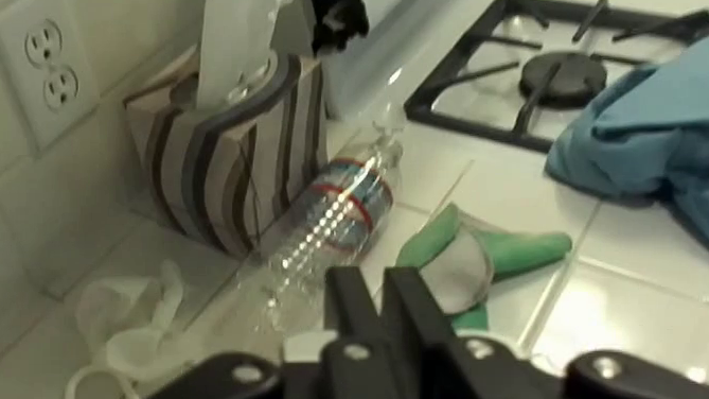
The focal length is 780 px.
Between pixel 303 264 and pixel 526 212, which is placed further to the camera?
pixel 526 212

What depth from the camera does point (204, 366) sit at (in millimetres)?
119

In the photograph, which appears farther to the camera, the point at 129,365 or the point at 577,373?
the point at 129,365

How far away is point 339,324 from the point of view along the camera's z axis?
14.5 centimetres

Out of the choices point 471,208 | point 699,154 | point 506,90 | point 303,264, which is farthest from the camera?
point 506,90

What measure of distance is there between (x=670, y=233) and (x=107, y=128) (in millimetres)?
448

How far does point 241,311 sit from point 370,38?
33.4 centimetres

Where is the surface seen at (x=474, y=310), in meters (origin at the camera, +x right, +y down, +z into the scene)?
(0.081, 0.077, 0.557)

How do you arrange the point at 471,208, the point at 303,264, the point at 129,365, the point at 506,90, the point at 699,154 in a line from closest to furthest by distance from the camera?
the point at 129,365 < the point at 303,264 < the point at 699,154 < the point at 471,208 < the point at 506,90

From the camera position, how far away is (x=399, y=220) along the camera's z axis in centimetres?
65.8

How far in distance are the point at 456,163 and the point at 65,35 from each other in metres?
0.350

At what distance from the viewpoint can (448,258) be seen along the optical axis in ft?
1.867

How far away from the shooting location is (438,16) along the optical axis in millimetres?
902

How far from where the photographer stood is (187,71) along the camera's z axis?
59.6cm

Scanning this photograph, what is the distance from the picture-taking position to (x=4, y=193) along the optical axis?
0.548 meters

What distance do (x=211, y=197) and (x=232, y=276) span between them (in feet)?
0.226

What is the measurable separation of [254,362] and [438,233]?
476mm

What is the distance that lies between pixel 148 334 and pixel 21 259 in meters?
0.134

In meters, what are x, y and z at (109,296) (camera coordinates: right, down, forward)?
(-0.175, 0.069, 0.536)

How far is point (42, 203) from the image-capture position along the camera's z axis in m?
0.584

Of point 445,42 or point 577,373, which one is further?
point 445,42

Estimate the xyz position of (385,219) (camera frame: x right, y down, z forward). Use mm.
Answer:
(24, 17, 658)

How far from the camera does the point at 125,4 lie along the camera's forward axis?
0.603 metres
